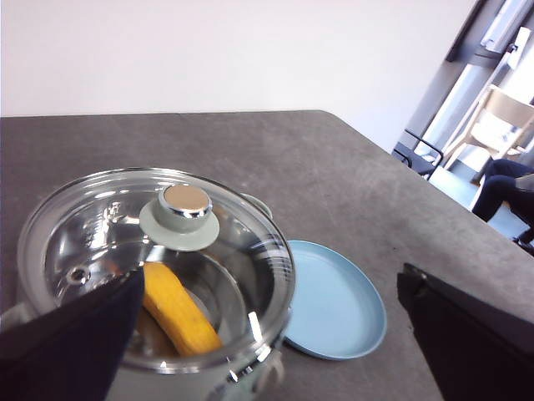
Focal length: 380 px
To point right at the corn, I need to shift 0.068 m to the left and 0.153 m down.
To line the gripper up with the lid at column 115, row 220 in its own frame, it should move 0.163 m to the left and 0.085 m down.
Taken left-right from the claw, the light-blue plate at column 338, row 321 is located 0.089 m to the right.
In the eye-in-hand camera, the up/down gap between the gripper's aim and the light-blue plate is 0.264 m down.
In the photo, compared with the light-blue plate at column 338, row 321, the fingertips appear higher.
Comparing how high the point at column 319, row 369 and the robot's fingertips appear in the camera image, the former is lower.
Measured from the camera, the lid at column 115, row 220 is 0.393 m away.
